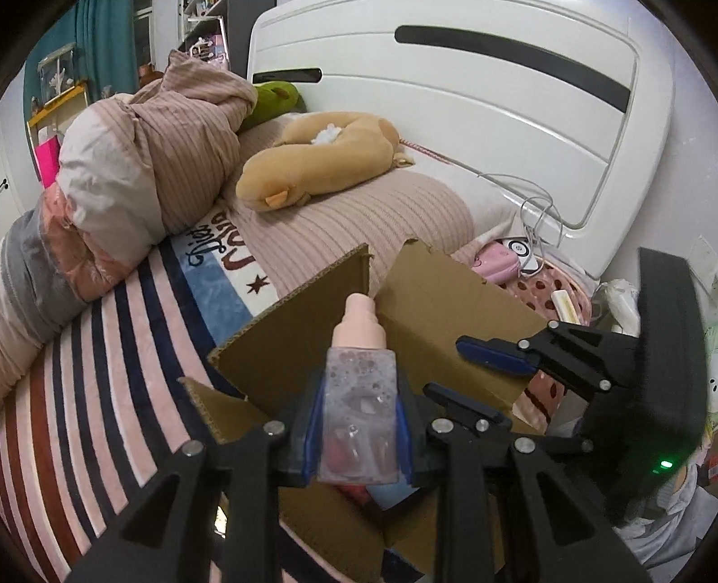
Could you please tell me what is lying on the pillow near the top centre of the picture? It is a tan plush toy.
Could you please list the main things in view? Bed, headboard, quilt, plush toy, cardboard box, bottle, gripper
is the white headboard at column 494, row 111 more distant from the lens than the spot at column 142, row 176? Yes
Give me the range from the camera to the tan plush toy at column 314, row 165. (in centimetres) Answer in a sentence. In this image, the depth of the tan plush toy at column 314, row 165 is roughly 39.5 centimetres.
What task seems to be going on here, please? The gripper seems to be moving a small bottle into or out of an open container on the bed.
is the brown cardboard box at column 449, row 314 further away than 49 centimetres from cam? No
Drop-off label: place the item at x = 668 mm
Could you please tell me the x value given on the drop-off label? 668 mm
